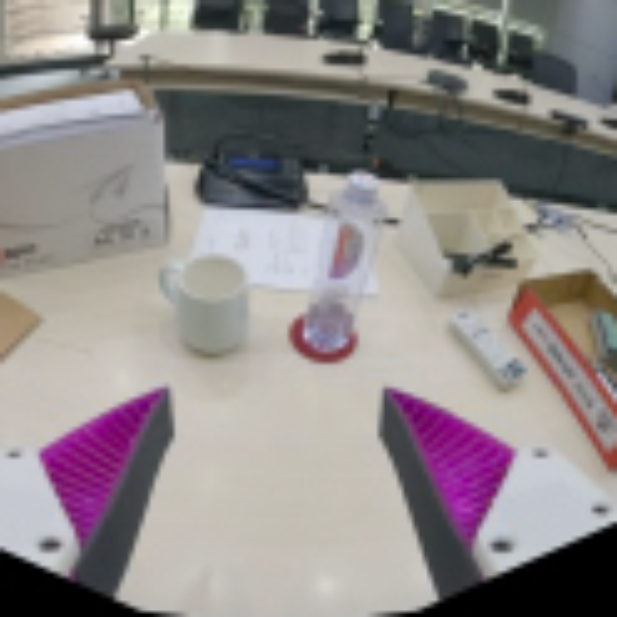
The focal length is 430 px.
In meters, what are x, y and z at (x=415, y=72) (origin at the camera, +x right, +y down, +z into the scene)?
(0.583, -1.206, 1.981)

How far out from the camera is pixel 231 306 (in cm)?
48.1

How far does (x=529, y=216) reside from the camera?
0.947 metres

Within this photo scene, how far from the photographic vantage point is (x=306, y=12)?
391.6 cm

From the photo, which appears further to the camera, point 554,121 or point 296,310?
point 554,121

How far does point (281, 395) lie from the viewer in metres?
0.509

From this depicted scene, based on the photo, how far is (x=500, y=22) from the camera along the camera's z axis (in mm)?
4855

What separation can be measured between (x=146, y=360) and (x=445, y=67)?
259.5 cm

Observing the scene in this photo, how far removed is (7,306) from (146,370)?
0.241 m

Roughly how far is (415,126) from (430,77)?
418 mm

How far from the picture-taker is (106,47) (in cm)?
380.4

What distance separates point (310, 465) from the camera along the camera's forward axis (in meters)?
0.450

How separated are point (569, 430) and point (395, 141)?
2050 millimetres

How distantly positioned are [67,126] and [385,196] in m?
0.652

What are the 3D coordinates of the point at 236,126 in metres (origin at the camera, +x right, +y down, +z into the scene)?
(-0.362, -0.909, 2.038)

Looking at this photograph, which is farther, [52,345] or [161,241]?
[161,241]

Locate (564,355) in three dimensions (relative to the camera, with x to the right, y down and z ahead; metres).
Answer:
(0.371, 0.084, 0.550)

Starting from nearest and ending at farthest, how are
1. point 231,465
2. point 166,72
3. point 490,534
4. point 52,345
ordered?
point 490,534
point 231,465
point 52,345
point 166,72

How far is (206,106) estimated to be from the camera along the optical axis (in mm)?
1936

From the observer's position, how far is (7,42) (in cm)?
344.7

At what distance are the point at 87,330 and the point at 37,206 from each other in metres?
0.188

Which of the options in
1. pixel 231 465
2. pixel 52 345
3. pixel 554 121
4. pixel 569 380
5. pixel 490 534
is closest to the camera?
pixel 490 534
